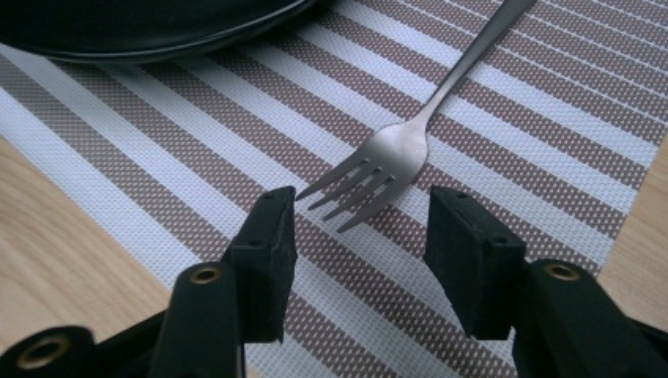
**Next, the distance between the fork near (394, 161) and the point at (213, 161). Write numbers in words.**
Seven centimetres.

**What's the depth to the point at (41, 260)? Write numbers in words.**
Twelve centimetres.

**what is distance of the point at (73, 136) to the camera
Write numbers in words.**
Fourteen centimetres.

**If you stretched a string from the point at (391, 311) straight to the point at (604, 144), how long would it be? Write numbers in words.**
Eleven centimetres.

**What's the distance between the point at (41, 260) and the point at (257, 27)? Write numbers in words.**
Twelve centimetres.

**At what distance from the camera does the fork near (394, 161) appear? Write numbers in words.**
Thirteen centimetres.

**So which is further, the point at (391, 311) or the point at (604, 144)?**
The point at (604, 144).

